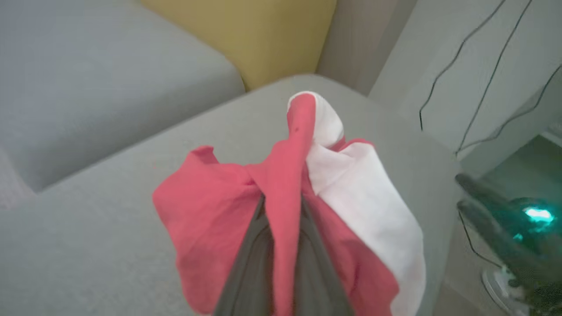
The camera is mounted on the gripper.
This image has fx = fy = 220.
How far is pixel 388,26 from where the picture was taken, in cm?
66.5 cm.
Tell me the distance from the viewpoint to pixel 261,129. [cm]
39.5 cm.
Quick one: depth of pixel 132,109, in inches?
18.2 in.
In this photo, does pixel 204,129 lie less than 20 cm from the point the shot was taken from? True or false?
False.
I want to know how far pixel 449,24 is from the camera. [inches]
25.7 in.
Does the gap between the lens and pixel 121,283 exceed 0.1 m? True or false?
True.
